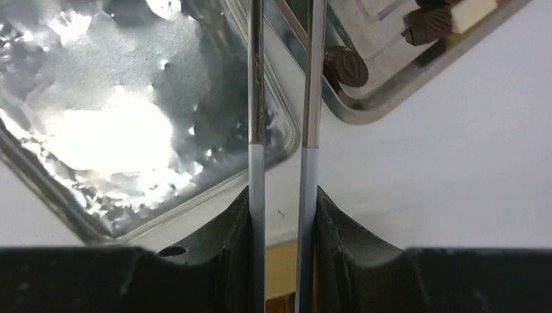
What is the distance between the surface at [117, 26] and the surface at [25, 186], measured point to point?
roughly 0.132 m
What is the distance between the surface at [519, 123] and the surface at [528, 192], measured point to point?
roughly 0.088 m
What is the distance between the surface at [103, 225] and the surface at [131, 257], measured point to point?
roughly 0.249 m
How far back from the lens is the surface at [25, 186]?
It's roughly 0.229 m from the lens.
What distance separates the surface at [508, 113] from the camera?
Around 0.291 m.
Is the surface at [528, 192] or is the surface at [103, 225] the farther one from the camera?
The surface at [528, 192] is farther.
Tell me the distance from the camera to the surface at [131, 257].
I'd estimate 0.034 m.
